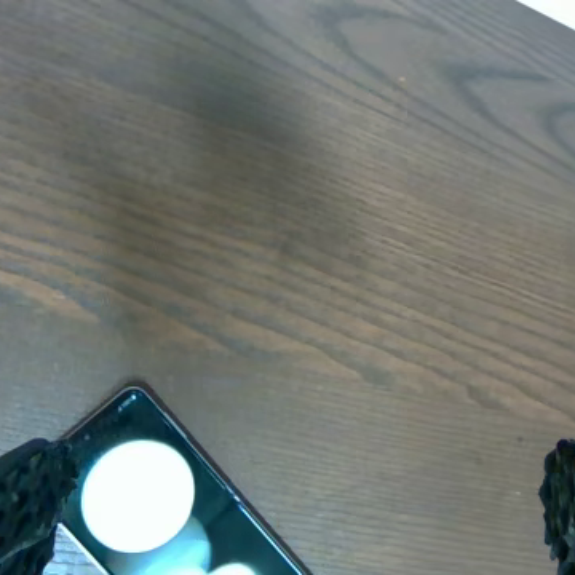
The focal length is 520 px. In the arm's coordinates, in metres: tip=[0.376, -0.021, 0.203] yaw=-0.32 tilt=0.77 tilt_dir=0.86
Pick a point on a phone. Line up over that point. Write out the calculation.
Phone: at (162, 518)
Going straight down, the gripper lands at: (173, 433)
Error right in the image ≈ -0.004 m
Error up in the image ≈ -0.042 m
Image right, in the arm's axes = (cos(yaw), sin(yaw)) = (cos(-0.32), sin(-0.32)) = (0.949, -0.315)
Image up, in the arm's axes = (-sin(yaw), cos(yaw)) = (0.315, 0.949)
Move = error right * image right + error up * image up = -0.004 * (0.949, -0.315) + (-0.042) * (0.315, 0.949) = (-0.017, -0.039) m
Target = tip + move = (0.376, -0.021) + (-0.017, -0.039) = (0.359, -0.060) m
Distance to move = sqrt((-0.017)^2 + (-0.039)^2) = 0.043 m
Lined up already (within 0.02 m)? 0.043 >= 0.02, so no
